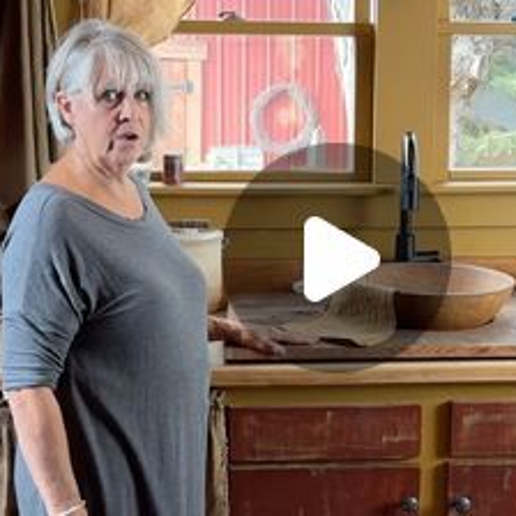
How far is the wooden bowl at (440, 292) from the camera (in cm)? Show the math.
Opposite edges: (366, 284), (515, 284)
Real size ≈ 32.4 cm
Apparent size = 515 − 366 = 149 px
Focal length ≈ 1560 px
Distance = focal length × real size ÷ apparent size = 1560 × 32.4 ÷ 149 = 339.2 cm
